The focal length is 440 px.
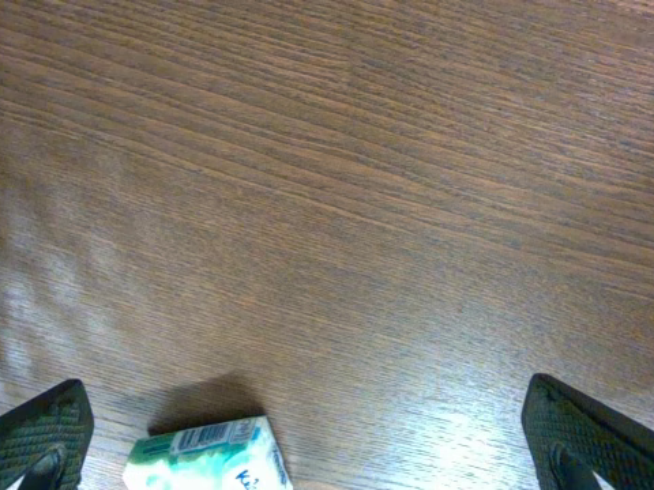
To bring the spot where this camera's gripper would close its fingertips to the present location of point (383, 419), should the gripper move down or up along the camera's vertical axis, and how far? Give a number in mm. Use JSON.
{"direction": "down", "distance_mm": 56}

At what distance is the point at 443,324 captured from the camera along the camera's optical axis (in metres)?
0.210

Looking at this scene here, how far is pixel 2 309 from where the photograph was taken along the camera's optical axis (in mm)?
223

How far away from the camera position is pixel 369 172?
0.629 feet

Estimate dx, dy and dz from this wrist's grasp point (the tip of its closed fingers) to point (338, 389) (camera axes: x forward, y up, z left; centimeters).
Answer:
(12.9, -3.9, -1.0)

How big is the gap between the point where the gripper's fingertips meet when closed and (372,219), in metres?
0.115

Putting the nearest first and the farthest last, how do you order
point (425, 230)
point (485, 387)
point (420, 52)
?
1. point (420, 52)
2. point (425, 230)
3. point (485, 387)

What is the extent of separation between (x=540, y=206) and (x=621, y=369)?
91mm

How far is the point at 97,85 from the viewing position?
187mm

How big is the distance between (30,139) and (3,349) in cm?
11.7

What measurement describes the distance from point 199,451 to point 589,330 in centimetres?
19.3

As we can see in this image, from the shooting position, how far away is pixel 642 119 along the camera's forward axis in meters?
0.179

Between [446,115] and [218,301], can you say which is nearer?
[446,115]

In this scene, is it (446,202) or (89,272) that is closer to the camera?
(446,202)

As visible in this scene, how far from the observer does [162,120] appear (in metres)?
0.190

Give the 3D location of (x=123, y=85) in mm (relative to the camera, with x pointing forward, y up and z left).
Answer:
(187, 69, 88)

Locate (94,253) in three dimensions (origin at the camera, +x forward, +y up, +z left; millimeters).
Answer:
(210, -4, 113)

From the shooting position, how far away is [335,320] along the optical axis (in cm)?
21.3

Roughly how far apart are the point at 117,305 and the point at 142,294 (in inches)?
0.60

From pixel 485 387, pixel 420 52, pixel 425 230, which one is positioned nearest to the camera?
pixel 420 52

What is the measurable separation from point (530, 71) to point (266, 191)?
11.8cm

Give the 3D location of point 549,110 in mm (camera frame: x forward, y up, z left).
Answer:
(181, 54, -90)

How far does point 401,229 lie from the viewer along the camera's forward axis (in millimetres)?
198

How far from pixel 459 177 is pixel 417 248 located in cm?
3.6

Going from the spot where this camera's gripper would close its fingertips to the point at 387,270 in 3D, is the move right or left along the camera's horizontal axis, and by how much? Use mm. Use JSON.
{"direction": "right", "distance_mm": 32}

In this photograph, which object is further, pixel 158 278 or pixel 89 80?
pixel 158 278

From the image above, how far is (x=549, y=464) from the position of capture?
87 mm
